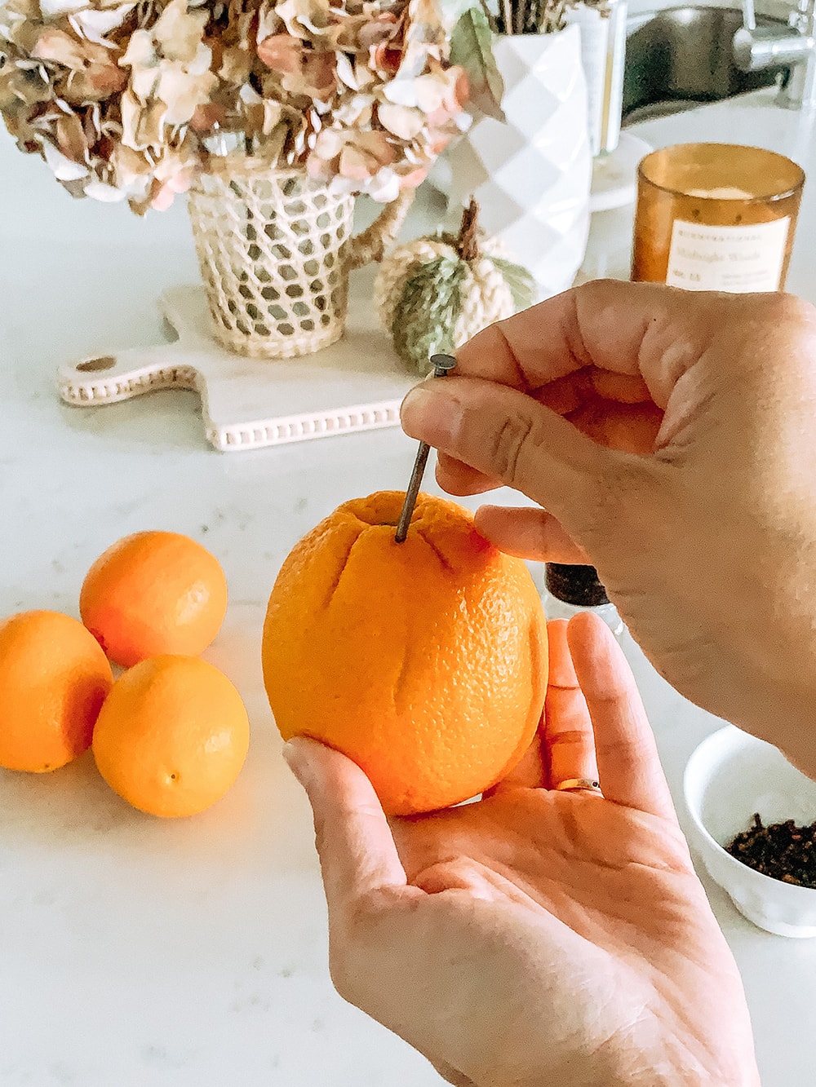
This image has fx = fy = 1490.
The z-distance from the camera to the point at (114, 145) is 71.5 centimetres.
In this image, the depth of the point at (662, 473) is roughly 51.8 centimetres.
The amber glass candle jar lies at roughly 77.9 centimetres from the camera.
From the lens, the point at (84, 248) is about 98.2 centimetres away.
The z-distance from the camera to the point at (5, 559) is 72.3 centimetres.
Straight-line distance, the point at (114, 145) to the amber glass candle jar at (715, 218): 30.9 centimetres.
